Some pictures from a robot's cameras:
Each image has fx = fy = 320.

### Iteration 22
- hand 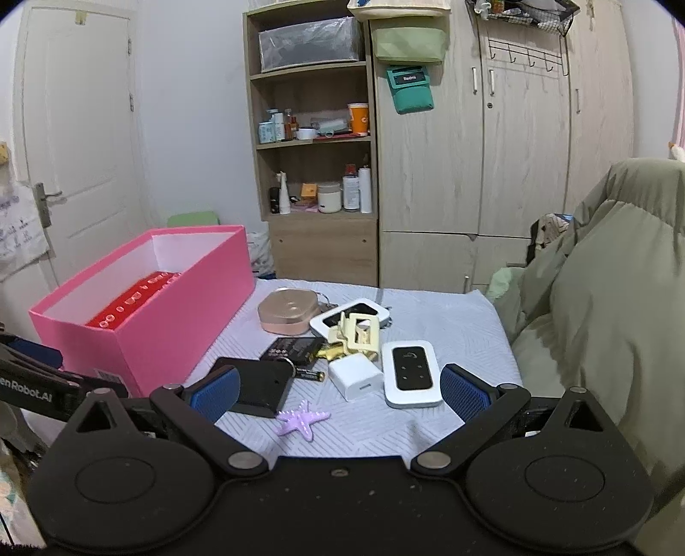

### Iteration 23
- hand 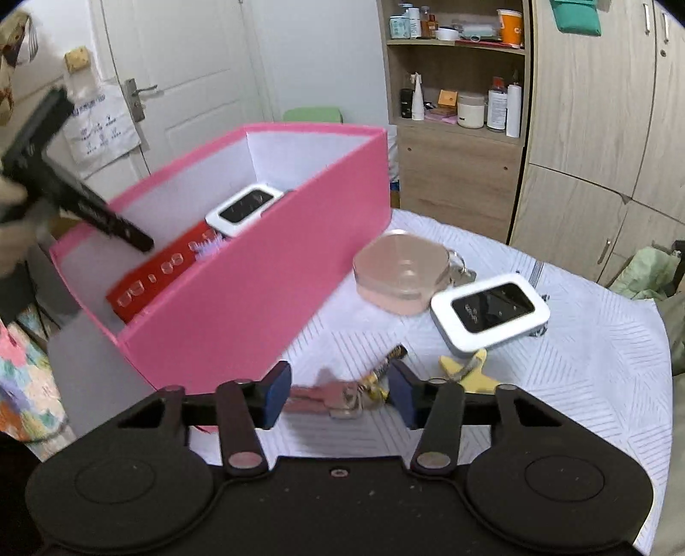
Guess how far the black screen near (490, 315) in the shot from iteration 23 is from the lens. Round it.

Approximately 24cm.

